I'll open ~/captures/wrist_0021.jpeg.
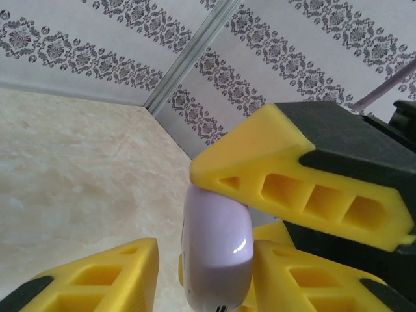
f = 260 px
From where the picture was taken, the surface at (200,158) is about 8.7 cm away.
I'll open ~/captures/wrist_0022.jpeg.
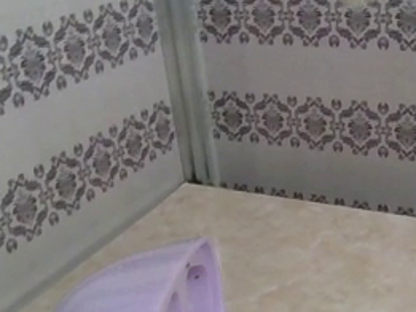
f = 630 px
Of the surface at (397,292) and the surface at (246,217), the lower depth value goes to the surface at (397,292).
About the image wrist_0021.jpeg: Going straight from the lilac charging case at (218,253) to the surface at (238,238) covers 0.7 cm.
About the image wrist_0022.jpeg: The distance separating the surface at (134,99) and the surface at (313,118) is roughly 22.0 cm.
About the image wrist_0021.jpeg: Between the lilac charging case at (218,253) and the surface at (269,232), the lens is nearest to the lilac charging case at (218,253).
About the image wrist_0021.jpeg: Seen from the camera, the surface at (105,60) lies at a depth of 54.9 cm.
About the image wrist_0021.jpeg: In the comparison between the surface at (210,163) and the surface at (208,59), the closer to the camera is the surface at (210,163).
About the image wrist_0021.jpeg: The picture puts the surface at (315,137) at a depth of 7.1 cm.
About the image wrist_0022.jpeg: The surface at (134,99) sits 79.9 cm from the camera.
